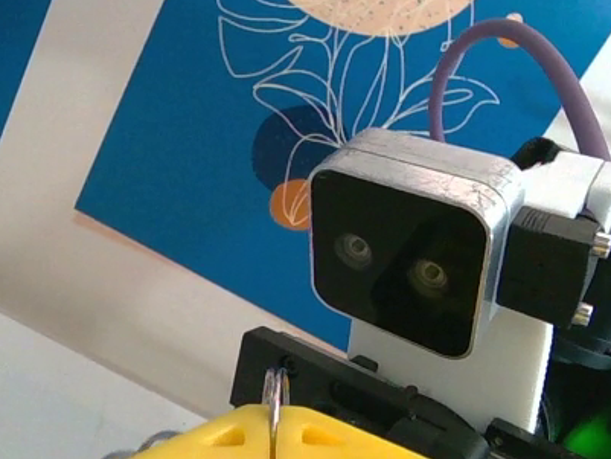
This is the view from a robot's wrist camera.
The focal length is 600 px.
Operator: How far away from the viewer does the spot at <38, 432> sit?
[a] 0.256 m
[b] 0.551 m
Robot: b
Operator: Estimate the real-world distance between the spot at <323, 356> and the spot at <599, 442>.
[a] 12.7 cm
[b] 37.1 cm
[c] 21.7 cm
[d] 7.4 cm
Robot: a
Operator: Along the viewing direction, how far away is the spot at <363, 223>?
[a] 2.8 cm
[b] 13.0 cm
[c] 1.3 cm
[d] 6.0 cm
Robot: b
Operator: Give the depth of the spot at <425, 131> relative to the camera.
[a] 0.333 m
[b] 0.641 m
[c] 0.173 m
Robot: b
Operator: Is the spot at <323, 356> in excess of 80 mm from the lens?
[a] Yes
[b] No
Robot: a
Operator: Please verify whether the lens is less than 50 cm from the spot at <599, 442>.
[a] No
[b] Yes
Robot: b
